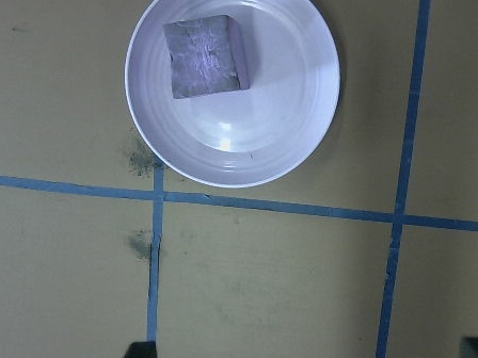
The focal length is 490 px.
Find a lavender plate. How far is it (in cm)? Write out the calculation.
Pixel: (286, 97)
Opposite edges: (125, 77), (340, 77)
Span in pixels = 340 - 125 = 215 px
Actual span: about 19.9 cm
Distance from the camera = focal length * actual span / span in pixels = 490 * 19.9 / 215 = 45.4 cm
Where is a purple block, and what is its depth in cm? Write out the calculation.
Pixel: (201, 57)
Opposite edges: (201, 17), (211, 93)
Span in pixels = sqrt((211 - 201)^2 + (93 - 17)^2) = 77 px
Actual span: about 6.3 cm
Distance from the camera = focal length * actual span / span in pixels = 490 * 6.3 / 77 = 40.1 cm
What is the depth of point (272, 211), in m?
0.49
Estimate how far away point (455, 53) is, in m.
0.45
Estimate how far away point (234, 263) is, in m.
0.51
